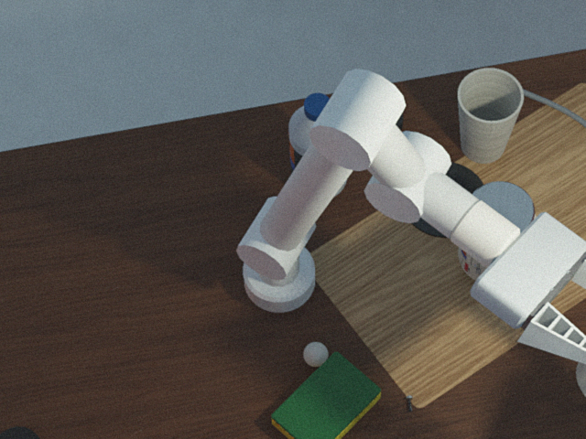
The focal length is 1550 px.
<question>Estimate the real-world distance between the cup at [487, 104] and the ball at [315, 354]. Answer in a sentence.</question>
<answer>I'd say 1.2 feet.</answer>
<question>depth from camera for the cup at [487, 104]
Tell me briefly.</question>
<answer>Approximately 6.0 feet.</answer>
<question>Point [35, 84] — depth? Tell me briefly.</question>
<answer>About 9.5 feet from the camera.</answer>
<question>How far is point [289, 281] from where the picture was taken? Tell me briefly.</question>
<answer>5.7 feet or so.</answer>
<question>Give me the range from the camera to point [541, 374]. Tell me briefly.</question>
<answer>Roughly 5.6 feet from the viewpoint.</answer>
